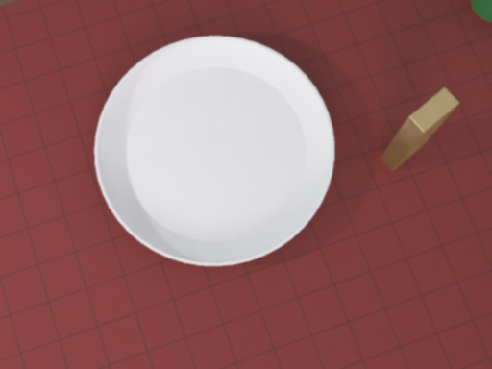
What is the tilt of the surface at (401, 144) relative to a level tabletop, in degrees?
90
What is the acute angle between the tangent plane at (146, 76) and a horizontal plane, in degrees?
34
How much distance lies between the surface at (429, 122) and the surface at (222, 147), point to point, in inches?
9.9
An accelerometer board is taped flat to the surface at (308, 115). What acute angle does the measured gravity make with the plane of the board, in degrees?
61
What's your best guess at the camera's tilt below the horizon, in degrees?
76
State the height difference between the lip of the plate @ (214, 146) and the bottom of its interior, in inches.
0.9
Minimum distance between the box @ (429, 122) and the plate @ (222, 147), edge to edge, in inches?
2.3
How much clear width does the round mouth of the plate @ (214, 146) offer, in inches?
10.6
